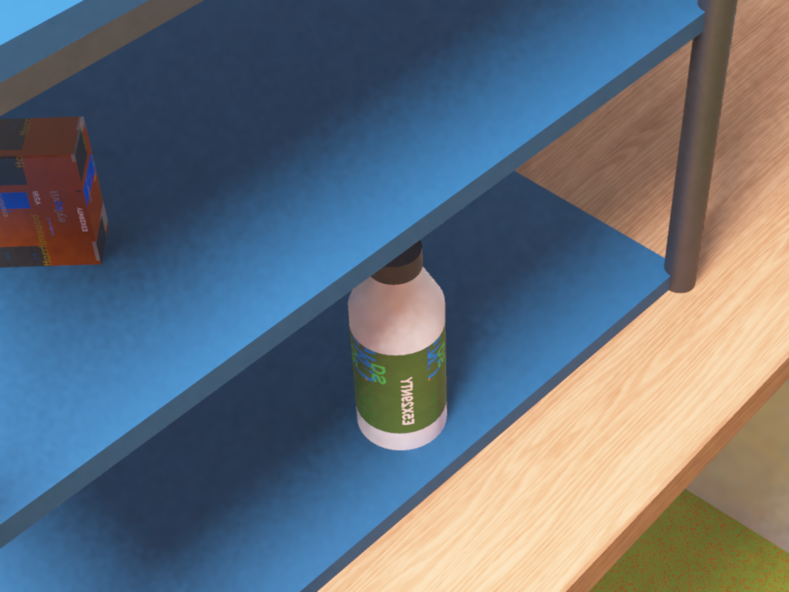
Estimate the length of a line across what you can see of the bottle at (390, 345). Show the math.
Real size ~ 5.1 cm
Opposite edges: (351, 349), (444, 342)
Apparent size = sqrt((444 - 351)**2 + (349 - 342)**2) = 93 px
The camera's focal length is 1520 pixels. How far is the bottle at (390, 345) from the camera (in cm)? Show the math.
Depth = focal length * real size / apparent size = 1520 * 5.1 / 93 = 83.4 cm
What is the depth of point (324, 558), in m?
0.823
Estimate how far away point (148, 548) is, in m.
0.831
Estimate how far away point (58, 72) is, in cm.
150.4
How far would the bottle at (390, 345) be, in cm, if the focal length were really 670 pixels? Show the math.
Depth = focal length * real size / apparent size = 670 * 5.1 / 93 = 36.7 cm
